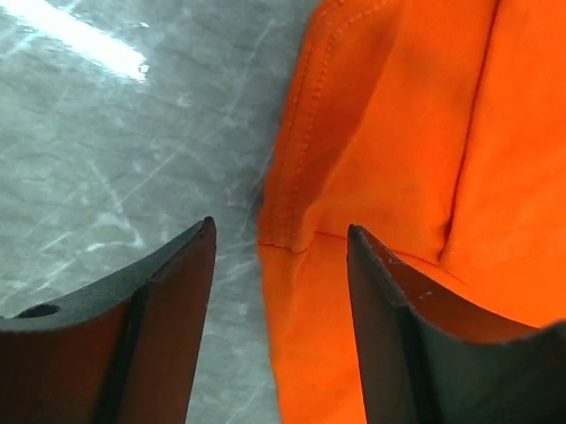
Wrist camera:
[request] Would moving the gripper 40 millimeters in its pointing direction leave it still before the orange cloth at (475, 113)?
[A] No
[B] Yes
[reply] B
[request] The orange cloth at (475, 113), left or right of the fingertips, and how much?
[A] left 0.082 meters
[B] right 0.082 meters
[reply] B
